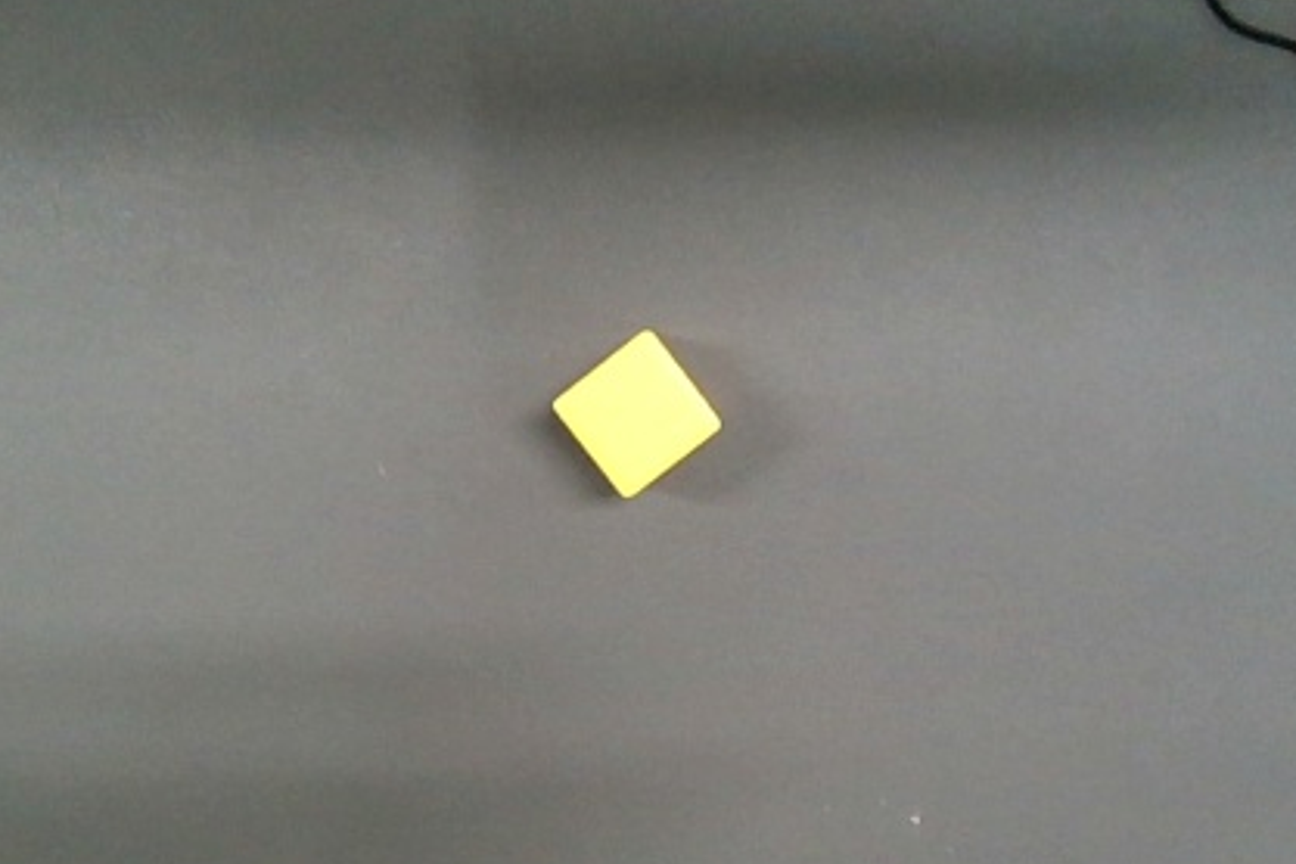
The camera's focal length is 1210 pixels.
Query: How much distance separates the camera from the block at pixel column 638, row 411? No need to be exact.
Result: The block at pixel column 638, row 411 sits about 0.49 meters away.
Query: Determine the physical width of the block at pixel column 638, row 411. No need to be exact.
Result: Around 0.05 meters, I'd say.
